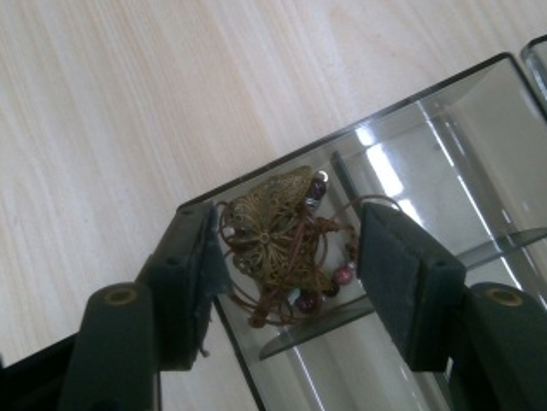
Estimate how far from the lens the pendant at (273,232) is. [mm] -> 142
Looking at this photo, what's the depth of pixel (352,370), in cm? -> 16.4
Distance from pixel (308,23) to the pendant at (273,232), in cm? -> 10.4
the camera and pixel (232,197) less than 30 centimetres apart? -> Yes
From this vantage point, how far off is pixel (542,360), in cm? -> 5.3
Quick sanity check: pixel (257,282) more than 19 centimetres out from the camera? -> No
